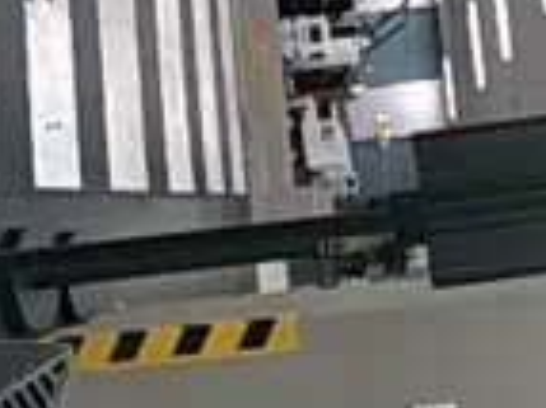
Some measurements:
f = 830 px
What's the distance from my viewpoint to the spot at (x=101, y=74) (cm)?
It's roughly 349.5 centimeters from the lens.
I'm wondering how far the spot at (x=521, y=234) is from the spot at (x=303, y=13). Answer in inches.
Around 252.3 inches.
